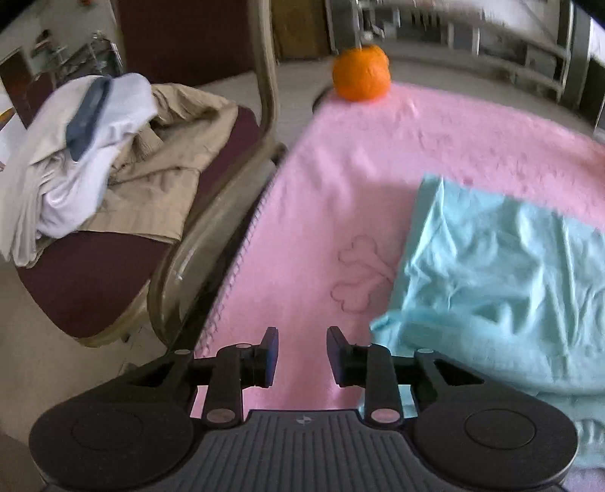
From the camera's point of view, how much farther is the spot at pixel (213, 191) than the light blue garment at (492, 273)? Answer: 8.5 centimeters
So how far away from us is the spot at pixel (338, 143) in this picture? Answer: 34.0 centimeters
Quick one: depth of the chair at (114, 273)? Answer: 21.2 centimeters
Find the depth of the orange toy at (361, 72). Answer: 34.9 centimeters
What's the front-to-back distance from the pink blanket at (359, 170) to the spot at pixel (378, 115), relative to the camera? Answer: 7.5 centimeters
